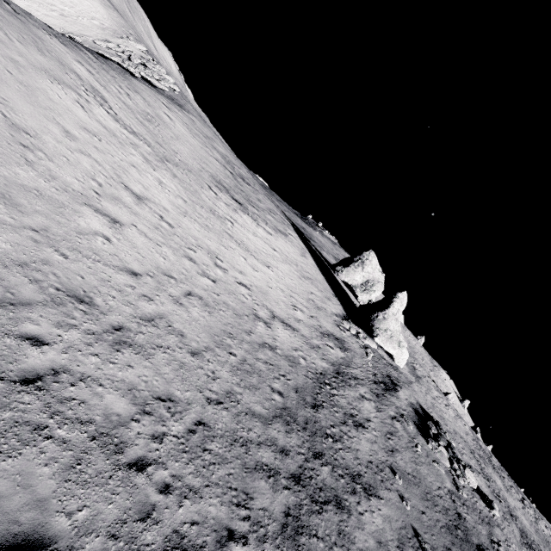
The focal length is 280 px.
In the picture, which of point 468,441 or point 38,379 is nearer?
point 38,379

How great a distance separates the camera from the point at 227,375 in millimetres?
11625

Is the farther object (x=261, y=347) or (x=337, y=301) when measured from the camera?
(x=337, y=301)

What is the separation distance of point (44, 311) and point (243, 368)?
25.4 feet

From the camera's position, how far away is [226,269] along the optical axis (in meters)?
17.4

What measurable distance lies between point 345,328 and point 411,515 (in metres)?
14.2

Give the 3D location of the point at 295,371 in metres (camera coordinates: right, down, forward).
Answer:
(1.14, 5.39, 15.47)

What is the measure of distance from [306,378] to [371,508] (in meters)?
6.16

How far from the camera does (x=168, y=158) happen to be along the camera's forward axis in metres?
20.1

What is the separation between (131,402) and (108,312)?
3.10 m

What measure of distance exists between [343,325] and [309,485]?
16591 millimetres

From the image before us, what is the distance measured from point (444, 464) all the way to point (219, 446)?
61.3 feet

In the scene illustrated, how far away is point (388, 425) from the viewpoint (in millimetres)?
18375

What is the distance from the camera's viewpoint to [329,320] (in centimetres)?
2433

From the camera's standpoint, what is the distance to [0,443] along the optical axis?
5336 mm

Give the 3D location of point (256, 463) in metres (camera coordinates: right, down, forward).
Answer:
(-0.65, 6.56, 9.61)

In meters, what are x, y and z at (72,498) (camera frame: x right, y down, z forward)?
(-4.14, 4.54, 5.62)

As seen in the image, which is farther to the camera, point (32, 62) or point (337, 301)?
point (337, 301)

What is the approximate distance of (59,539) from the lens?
511 centimetres

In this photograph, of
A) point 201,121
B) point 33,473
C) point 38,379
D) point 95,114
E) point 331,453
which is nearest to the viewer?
point 33,473

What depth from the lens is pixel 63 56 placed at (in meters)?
16.4

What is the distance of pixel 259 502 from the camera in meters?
8.65

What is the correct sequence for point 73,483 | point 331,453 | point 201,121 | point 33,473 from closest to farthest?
1. point 33,473
2. point 73,483
3. point 331,453
4. point 201,121
